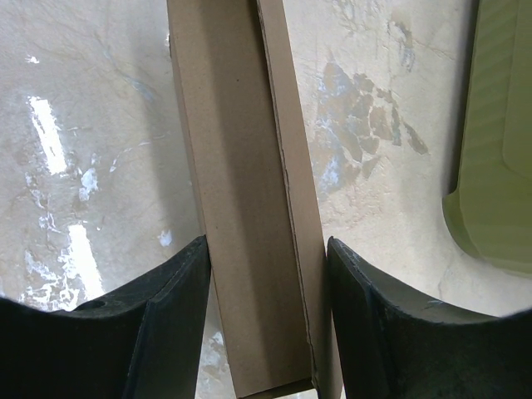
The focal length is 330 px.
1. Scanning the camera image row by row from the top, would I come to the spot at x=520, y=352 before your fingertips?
No.
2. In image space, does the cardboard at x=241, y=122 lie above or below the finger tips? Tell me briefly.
The cardboard at x=241, y=122 appears above the finger tips in the photo.
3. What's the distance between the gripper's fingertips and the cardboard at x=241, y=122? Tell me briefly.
The distance from the fingertips to the cardboard at x=241, y=122 is 2.2 inches.
